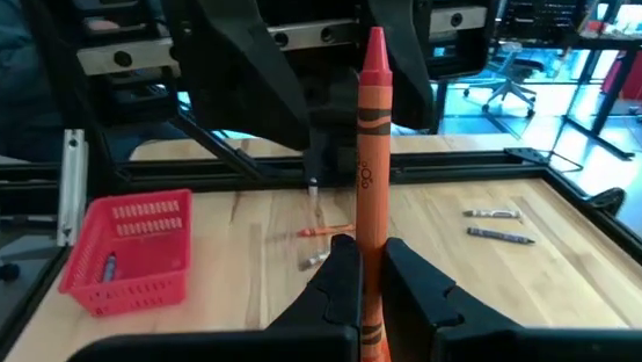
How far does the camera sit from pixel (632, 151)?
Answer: 2656 millimeters
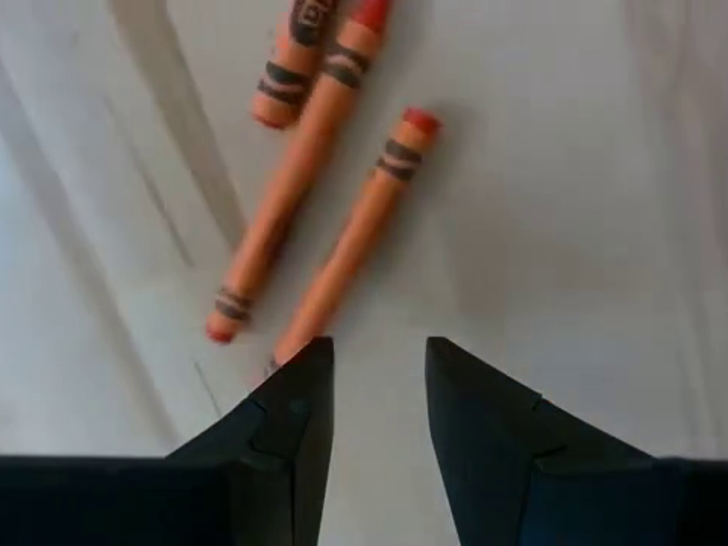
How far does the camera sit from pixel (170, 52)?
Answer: 103 millimeters
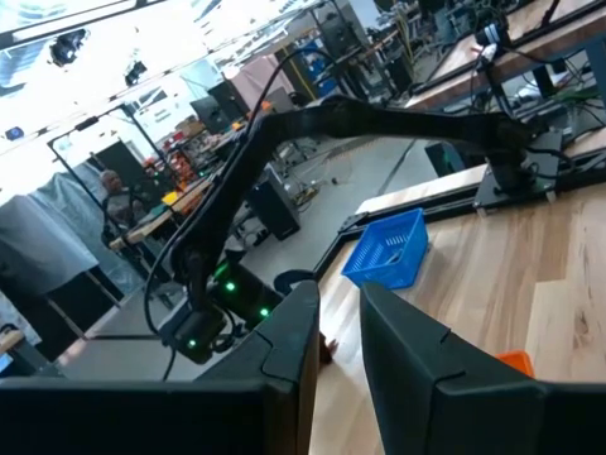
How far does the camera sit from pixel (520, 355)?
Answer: 353 millimeters
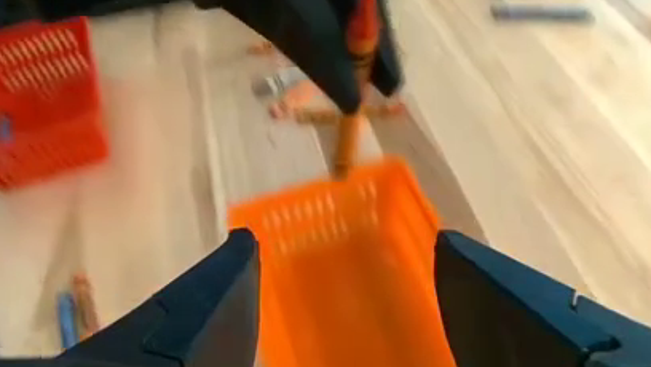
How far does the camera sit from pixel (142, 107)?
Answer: 452 millimeters
